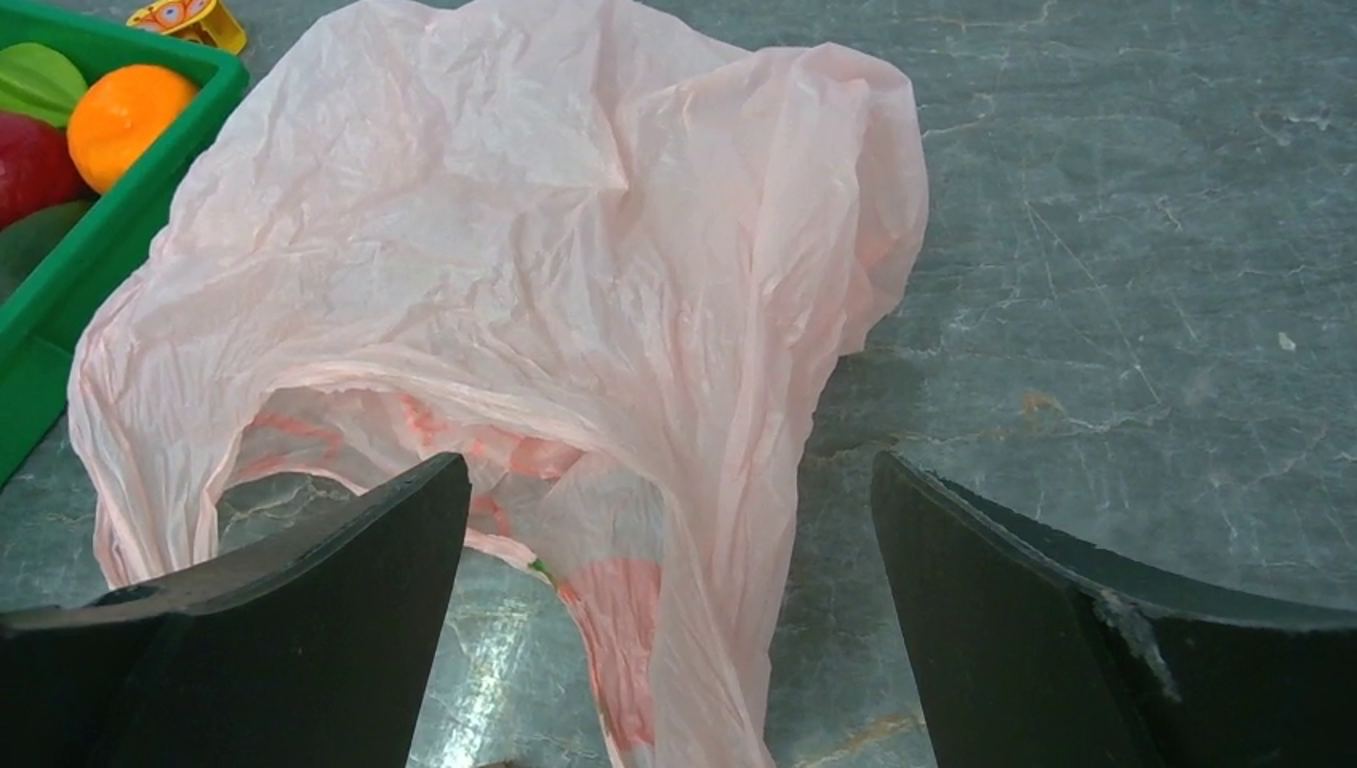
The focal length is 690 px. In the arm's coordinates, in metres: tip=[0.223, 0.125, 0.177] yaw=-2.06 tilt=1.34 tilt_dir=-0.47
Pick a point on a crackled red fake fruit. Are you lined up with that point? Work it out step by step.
Crackled red fake fruit: pixel (40, 176)
Where the gripper would land if lowered vertically: (688, 526)
Gap right in the picture ≈ -0.364 m
Gap up in the picture ≈ 0.223 m
Picture right, in the arm's axes = (cos(yaw), sin(yaw)) = (cos(-2.06), sin(-2.06)) = (-0.470, -0.883)
Picture up, in the arm's axes = (-sin(yaw), cos(yaw)) = (0.883, -0.470)
Move = gap right × picture right + gap up × picture up = -0.364 × (-0.470, -0.883) + 0.223 × (0.883, -0.470) = (0.368, 0.217) m
New position = tip + move = (0.223, 0.125) + (0.368, 0.217) = (0.591, 0.342) m
Length of the move = √(0.368² + 0.217²) = 0.427 m
Lined up (within 0.02 m)? 0.427 ≥ 0.02, so no
